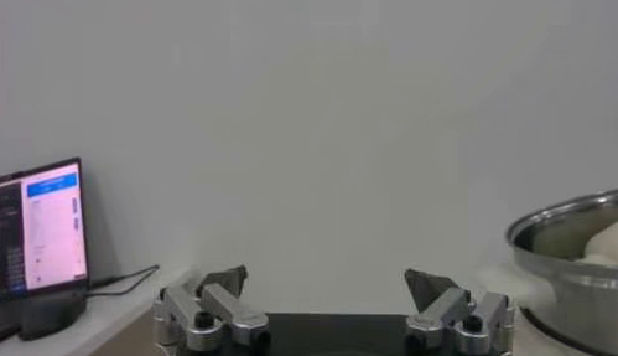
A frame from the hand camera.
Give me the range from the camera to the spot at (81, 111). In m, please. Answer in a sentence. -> The spot at (81, 111) has a depth from the camera of 0.811 m.
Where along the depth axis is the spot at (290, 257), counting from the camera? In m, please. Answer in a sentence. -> From the lens, the spot at (290, 257) is about 0.751 m away.
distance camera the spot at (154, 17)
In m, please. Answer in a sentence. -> The spot at (154, 17) is at a depth of 0.766 m.
